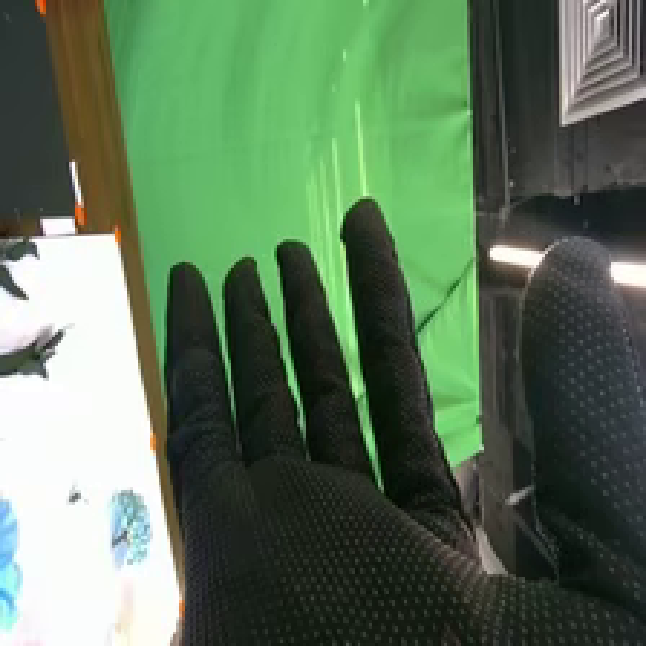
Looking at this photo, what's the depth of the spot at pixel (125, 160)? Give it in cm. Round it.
Approximately 42 cm
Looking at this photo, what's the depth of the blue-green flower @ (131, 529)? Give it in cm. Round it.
Approximately 35 cm
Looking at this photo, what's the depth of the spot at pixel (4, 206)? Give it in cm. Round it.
Approximately 24 cm
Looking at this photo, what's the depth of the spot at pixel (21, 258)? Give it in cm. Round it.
Approximately 24 cm
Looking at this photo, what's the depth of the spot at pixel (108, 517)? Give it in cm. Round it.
Approximately 31 cm
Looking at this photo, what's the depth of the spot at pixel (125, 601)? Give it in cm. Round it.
Approximately 33 cm
